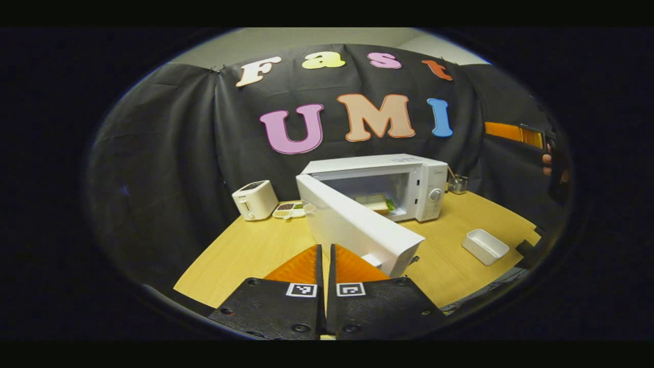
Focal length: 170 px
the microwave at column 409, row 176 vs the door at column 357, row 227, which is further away The microwave
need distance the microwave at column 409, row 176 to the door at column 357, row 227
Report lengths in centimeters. 34.5 centimeters
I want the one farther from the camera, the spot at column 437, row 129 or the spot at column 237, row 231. The spot at column 437, row 129
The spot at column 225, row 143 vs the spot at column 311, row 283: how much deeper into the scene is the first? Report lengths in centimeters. 60.7 centimeters
